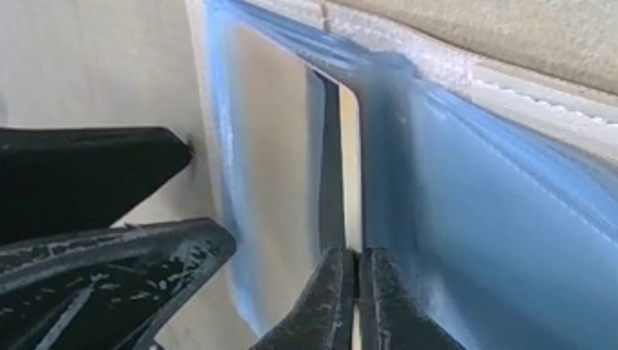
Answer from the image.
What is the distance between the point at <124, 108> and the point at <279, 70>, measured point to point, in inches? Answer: approx 4.8 inches
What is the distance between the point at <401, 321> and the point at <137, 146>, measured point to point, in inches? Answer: approx 5.6 inches
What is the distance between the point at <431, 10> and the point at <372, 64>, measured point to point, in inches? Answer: approx 0.6 inches
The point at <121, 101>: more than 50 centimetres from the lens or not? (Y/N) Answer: N
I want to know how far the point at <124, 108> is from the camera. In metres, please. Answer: It's about 0.278 metres away.
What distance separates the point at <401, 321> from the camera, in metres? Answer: Depth: 0.103 metres.
